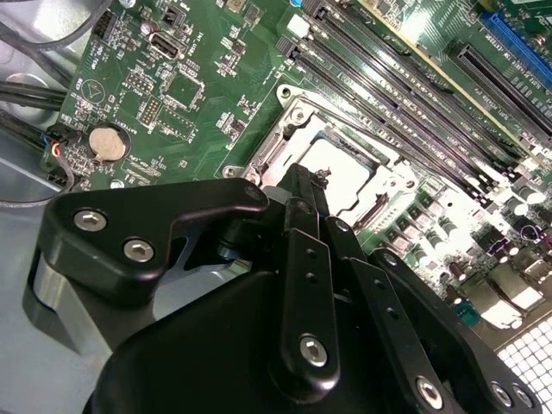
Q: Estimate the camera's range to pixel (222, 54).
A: 17.4 centimeters
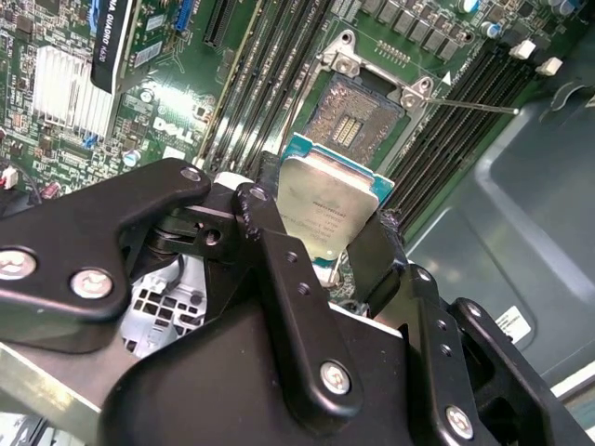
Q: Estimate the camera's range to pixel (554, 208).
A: 18.8 centimeters
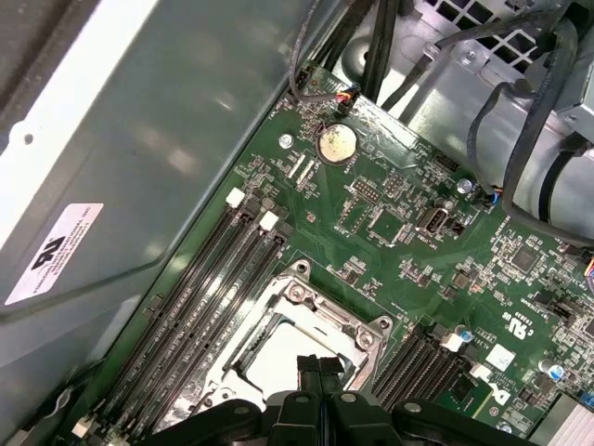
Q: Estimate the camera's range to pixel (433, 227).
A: 19.0 centimeters
